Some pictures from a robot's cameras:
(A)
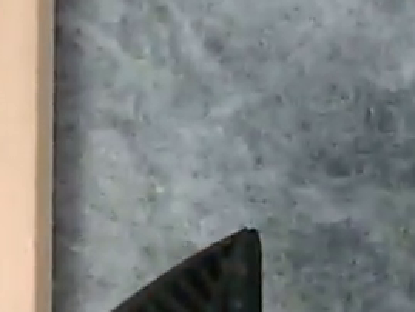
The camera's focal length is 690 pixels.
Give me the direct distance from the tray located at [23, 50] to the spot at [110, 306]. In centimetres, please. Roughly 5.3 cm.
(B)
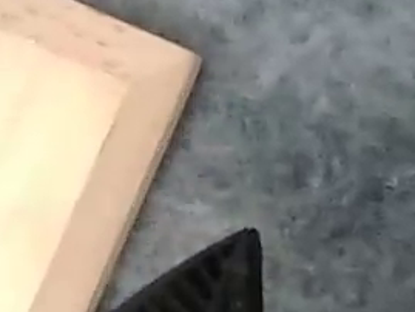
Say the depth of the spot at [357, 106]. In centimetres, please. 14.0 cm, roughly.
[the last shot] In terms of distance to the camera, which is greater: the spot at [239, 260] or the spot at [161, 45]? The spot at [161, 45] is the farther one.
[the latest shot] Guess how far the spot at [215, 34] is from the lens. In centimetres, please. 14.3 cm or so.
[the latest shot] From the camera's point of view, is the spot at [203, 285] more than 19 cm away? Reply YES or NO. NO.
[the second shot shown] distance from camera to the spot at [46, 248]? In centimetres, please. I'd say 14.9 cm.
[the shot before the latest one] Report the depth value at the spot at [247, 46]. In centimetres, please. Depth: 13.8 cm.
